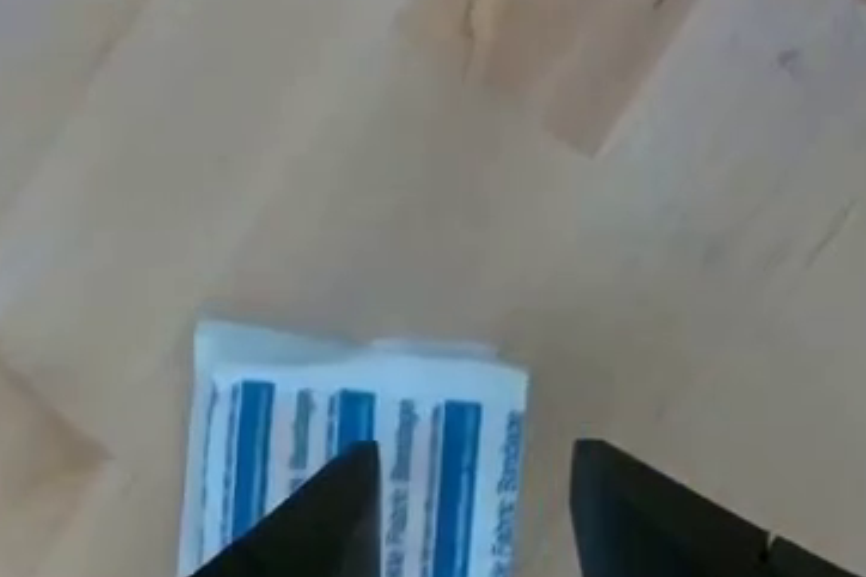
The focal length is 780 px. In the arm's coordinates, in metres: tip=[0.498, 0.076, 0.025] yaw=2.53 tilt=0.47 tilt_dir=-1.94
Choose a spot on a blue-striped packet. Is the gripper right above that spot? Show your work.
Blue-striped packet: at (297, 393)
Where the gripper would land: (497, 471)
Offset right in the image ≈ -0.034 m
Offset up in the image ≈ 0.014 m
Image right, in the arm's axes = (cos(yaw), sin(yaw)) = (cos(2.53), sin(2.53)) = (-0.819, 0.574)
Image up, in the arm's axes = (-sin(yaw), cos(yaw)) = (-0.574, -0.819)
Move = offset right · image right + offset up · image up = -0.034 · (-0.819, 0.574) + 0.014 · (-0.574, -0.819) = (0.020, -0.031) m
New position = tip + move = (0.498, 0.076) + (0.020, -0.031) = (0.518, 0.045) m
Length of the move = √(0.020² + (-0.031)²) = 0.037 m
Lined up (within 0.02 m)? 0.037 ≥ 0.02, so no
